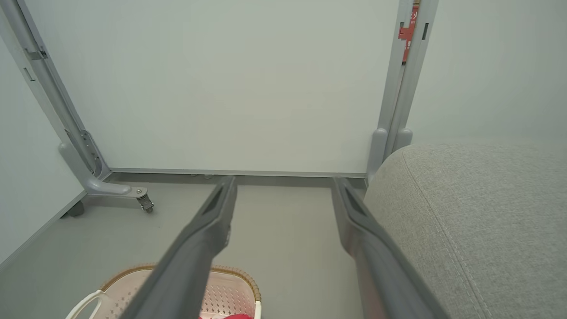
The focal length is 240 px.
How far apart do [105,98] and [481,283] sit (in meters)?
0.94

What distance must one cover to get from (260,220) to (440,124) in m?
0.59

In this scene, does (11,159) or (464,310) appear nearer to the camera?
(464,310)

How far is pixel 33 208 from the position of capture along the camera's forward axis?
590 millimetres

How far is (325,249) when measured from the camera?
2.052 ft

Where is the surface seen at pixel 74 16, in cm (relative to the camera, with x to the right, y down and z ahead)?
(-55.4, -37.9, 58.4)

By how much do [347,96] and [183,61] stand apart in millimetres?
457

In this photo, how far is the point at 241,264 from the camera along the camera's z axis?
597 mm

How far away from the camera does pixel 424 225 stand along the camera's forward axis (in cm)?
28.8

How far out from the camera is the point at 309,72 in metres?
0.62

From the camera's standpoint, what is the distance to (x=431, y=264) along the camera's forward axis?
253 mm

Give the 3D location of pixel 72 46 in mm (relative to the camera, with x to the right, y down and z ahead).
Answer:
(-597, -321, 627)

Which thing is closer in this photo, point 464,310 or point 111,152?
point 464,310

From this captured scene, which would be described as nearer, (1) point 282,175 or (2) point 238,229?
(2) point 238,229

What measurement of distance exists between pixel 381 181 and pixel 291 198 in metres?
0.42

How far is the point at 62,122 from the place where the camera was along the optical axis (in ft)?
2.27

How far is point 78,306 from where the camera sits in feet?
1.15

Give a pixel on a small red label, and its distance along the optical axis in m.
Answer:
(407, 32), 0.565 m

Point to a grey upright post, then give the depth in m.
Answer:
[403, 97], 0.641 m
